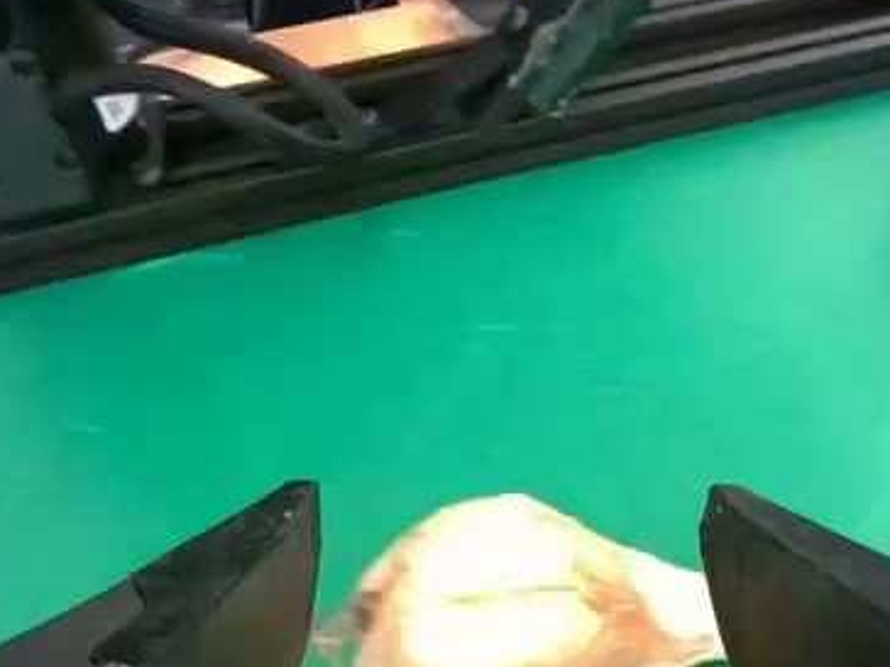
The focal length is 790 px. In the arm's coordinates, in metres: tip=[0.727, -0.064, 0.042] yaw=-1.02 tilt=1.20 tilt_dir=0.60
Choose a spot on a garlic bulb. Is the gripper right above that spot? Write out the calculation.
Garlic bulb: pixel (500, 624)
Going straight down, the gripper lands at: (523, 541)
Gap right in the picture ≈ -0.004 m
Gap up in the picture ≈ -0.012 m
Picture right, in the arm's axes = (cos(yaw), sin(yaw)) = (cos(-1.02), sin(-1.02)) = (0.523, -0.852)
Picture up, in the arm's axes = (-sin(yaw), cos(yaw)) = (0.852, 0.523)
Move = gap right * picture right + gap up * picture up = -0.004 * (0.523, -0.852) + (-0.012) * (0.852, 0.523) = (-0.012, -0.003) m
New position = tip + move = (0.727, -0.064) + (-0.012, -0.003) = (0.715, -0.067) m
Distance to move = sqrt((-0.012)^2 + (-0.003)^2) = 0.012 m
Lined up (within 0.02 m)? 0.012 < 0.02, so yes
